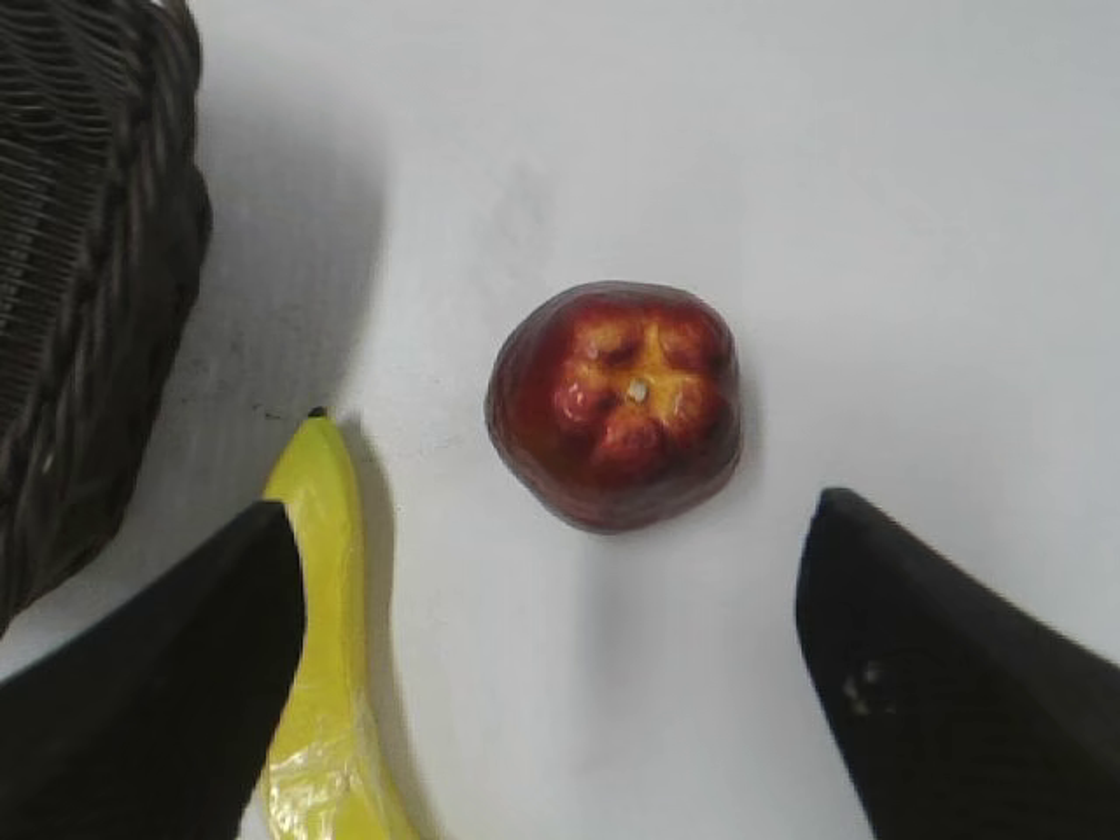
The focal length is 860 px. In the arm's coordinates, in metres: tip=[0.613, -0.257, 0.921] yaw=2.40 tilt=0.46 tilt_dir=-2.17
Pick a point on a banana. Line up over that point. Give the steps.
Banana: pixel (331, 650)
Spot straight below the gripper: (574, 504)
Offset right in the picture ≈ -0.066 m
Offset up in the picture ≈ -0.042 m
Picture right, in the arm's axes = (cos(yaw), sin(yaw)) = (cos(2.40), sin(2.40)) = (-0.737, 0.675)
Picture up, in the arm's axes = (-sin(yaw), cos(yaw)) = (-0.675, -0.737)
Move = offset right × picture right + offset up × picture up = -0.066 × (-0.737, 0.675) + (-0.042) × (-0.675, -0.737) = (0.077, -0.014) m
Goal = tip + move = (0.613, -0.257) + (0.077, -0.014) = (0.690, -0.271) m
Length of the move = √(0.077² + (-0.014)²) = 0.078 m
Lined up already (within 0.02 m)? 0.078 ≥ 0.02, so no
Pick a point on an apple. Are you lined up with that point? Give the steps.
Apple: pixel (615, 405)
Spot straight below the gripper: (574, 504)
Offset right in the picture ≈ 0.010 m
Offset up in the picture ≈ 0.024 m
Picture right, in the arm's axes = (cos(yaw), sin(yaw)) = (cos(2.40), sin(2.40)) = (-0.737, 0.675)
Picture up, in the arm's axes = (-sin(yaw), cos(yaw)) = (-0.675, -0.737)
Move = offset right × picture right + offset up × picture up = 0.010 × (-0.737, 0.675) + 0.024 × (-0.675, -0.737) = (-0.024, -0.011) m
Goal = tip + move = (0.613, -0.257) + (-0.024, -0.011) = (0.589, -0.268) m
Length of the move = √((-0.024)² + (-0.011)²) = 0.026 m
Lined up (within 0.02 m)? 0.026 ≥ 0.02, so no
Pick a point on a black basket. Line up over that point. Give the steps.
Black basket: pixel (79, 279)
Spot straight below the gripper: (574, 504)
Offset right in the picture ≈ -0.094 m
Offset up in the picture ≈ 0.048 m
Picture right, in the arm's axes = (cos(yaw), sin(yaw)) = (cos(2.40), sin(2.40)) = (-0.737, 0.675)
Picture up, in the arm's axes = (-sin(yaw), cos(yaw)) = (-0.675, -0.737)
Move = offset right × picture right + offset up × picture up = -0.094 × (-0.737, 0.675) + 0.048 × (-0.675, -0.737) = (0.037, -0.099) m
Goal = tip + move = (0.613, -0.257) + (0.037, -0.099) = (0.650, -0.356) m
Length of the move = √(0.037² + (-0.099)²) = 0.106 m
Lined up already (within 0.02 m)? 0.106 ≥ 0.02, so no
